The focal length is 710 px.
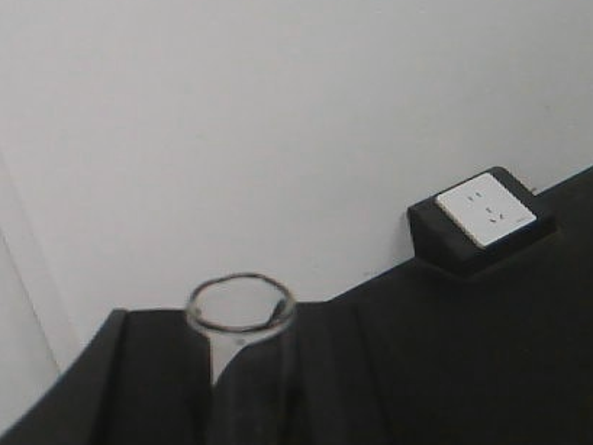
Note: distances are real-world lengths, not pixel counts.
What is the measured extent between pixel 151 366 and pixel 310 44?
0.707 metres

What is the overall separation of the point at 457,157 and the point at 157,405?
858 millimetres

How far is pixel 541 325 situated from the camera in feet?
2.453

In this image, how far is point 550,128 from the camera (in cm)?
98.0

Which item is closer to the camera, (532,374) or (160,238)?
(532,374)

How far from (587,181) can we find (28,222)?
729 mm

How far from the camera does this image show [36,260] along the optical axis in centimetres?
68.4

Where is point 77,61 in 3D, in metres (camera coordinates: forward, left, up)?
(0.655, 0.206, 0.152)

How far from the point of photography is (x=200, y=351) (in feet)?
0.320

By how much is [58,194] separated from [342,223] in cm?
33.7

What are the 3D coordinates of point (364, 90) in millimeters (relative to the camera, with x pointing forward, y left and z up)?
(822, -78, 152)

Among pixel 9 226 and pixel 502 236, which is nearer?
pixel 9 226

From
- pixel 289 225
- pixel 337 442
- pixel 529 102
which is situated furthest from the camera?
pixel 529 102

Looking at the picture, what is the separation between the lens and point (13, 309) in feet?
2.252

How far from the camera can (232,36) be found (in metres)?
0.726

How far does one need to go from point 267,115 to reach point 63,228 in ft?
0.808

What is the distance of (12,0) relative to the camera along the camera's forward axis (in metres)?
0.613

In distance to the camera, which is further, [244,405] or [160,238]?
[160,238]

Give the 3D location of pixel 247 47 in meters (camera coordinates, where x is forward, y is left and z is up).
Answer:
(0.737, 0.051, 0.184)

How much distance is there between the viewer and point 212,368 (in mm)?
98

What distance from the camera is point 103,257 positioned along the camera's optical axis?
2.361ft

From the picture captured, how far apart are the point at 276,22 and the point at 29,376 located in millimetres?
443

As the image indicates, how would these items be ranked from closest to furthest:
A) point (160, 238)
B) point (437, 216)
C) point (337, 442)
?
point (337, 442), point (160, 238), point (437, 216)
